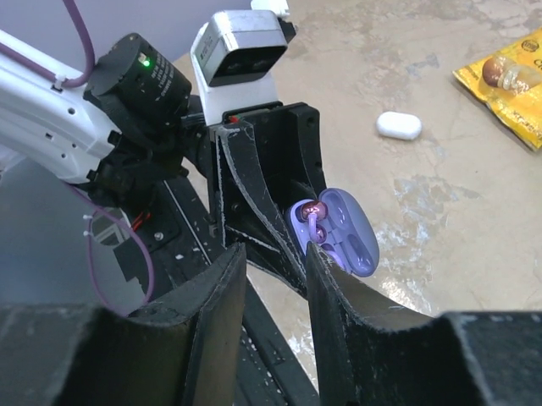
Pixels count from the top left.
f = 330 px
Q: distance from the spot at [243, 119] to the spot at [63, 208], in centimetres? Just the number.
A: 54.6
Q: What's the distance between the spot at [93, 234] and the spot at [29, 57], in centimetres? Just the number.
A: 36.7
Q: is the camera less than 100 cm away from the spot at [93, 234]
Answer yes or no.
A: Yes
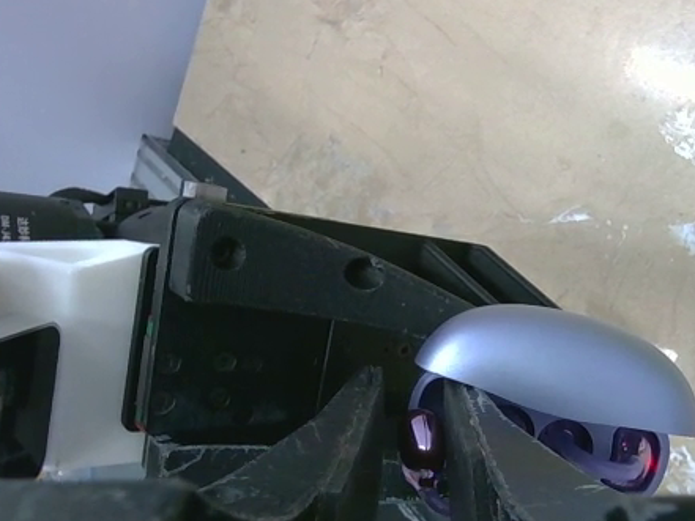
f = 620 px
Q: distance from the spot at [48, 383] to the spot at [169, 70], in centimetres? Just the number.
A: 61.6
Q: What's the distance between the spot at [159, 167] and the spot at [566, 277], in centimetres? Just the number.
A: 50.7
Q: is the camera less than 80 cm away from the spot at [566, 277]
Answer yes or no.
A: Yes
